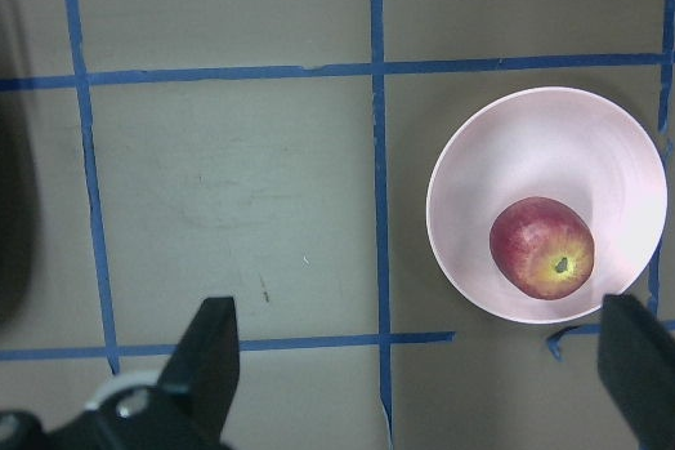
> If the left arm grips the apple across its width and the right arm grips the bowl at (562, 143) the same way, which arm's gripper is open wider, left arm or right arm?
Right arm.
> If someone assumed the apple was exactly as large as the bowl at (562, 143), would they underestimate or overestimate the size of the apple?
Overestimate.
